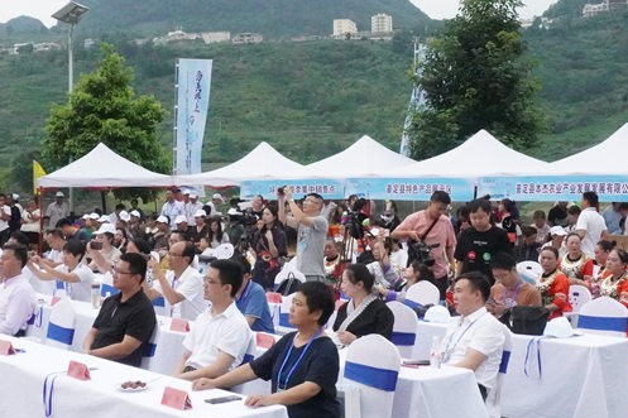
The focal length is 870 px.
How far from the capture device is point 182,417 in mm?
3353

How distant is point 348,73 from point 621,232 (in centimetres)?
5097

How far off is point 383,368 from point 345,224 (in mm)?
7161

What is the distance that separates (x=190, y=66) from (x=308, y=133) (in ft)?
96.6

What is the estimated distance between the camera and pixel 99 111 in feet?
83.7

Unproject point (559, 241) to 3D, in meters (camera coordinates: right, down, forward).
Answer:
(2.82, 0.38, 10.06)

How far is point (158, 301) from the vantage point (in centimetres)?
799

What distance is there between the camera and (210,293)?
4570mm

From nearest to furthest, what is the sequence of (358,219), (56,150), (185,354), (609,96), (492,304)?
(185,354) → (492,304) → (358,219) → (56,150) → (609,96)

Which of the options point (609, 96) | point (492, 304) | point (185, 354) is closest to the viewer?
point (185, 354)

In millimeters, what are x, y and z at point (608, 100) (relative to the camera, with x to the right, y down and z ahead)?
(17364, -6404, 51626)

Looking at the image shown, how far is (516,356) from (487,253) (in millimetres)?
1531

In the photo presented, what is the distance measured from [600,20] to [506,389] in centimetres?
6879

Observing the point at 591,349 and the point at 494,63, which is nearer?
the point at 591,349

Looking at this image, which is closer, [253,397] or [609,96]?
[253,397]

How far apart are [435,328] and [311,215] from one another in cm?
224

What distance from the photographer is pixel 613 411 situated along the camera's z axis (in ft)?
17.2

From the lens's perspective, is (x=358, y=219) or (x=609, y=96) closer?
(x=358, y=219)

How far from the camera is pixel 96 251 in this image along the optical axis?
9.25 meters

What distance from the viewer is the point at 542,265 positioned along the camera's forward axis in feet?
23.9

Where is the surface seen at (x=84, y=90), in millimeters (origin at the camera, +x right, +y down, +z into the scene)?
(-6804, -3511, 25793)

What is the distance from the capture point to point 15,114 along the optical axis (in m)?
52.2

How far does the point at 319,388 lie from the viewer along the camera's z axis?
3.65 m
